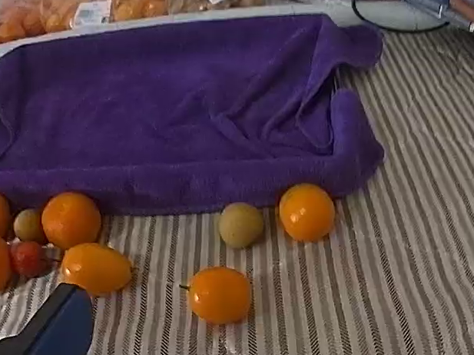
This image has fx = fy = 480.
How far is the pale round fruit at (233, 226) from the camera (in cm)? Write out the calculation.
Physical size ≈ 2.8 cm
Edge pixels: (217, 226), (264, 226)
Size in the image = 264 − 217 = 47 px
Depth = focal length × physical size / size in the image = 480 × 2.8 / 47 = 28.6 cm
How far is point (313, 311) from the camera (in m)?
0.249
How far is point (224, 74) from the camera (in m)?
0.412
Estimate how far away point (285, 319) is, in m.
0.246
